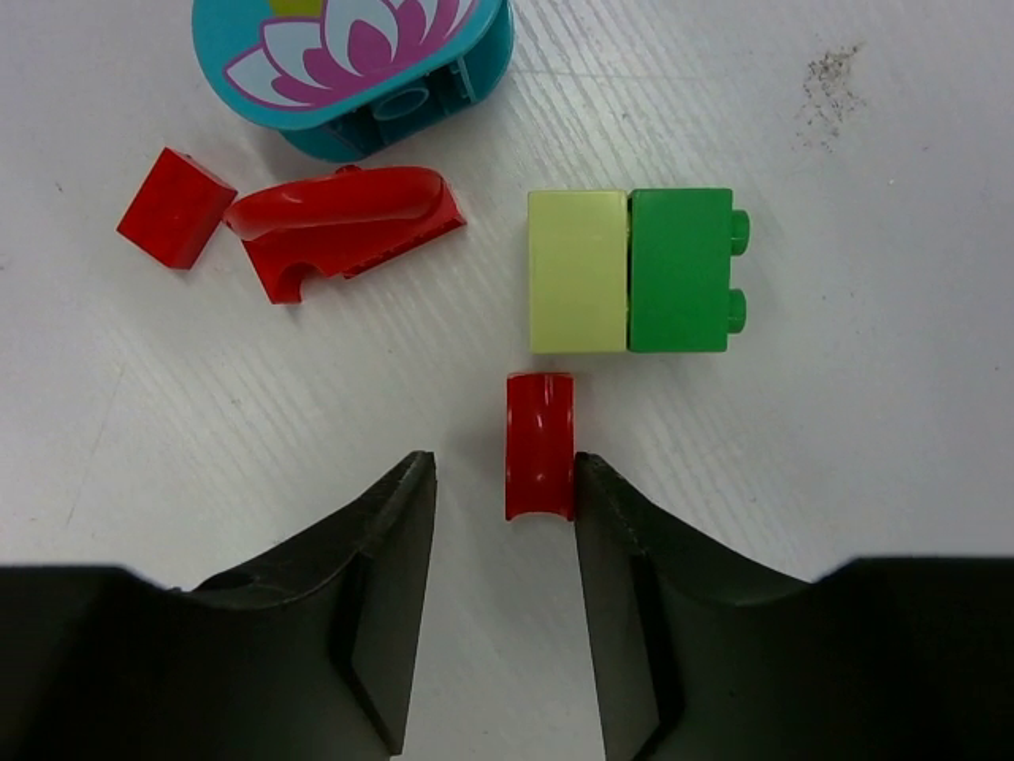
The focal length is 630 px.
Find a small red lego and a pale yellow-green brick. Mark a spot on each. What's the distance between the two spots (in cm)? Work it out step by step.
Small red lego: at (175, 214), depth ≈ 14.7 cm
Pale yellow-green brick: at (575, 225), depth ≈ 12.0 cm
Difference across the image ≈ 9.2 cm
Depth difference = 14.7 - 12.0 = 2.7 cm
Total distance = √(difference across the image² + depth difference²) = √(9.2² + 2.7²) = 9.6 cm
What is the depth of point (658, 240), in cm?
11.9
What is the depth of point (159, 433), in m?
0.163
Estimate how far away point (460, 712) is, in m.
0.169
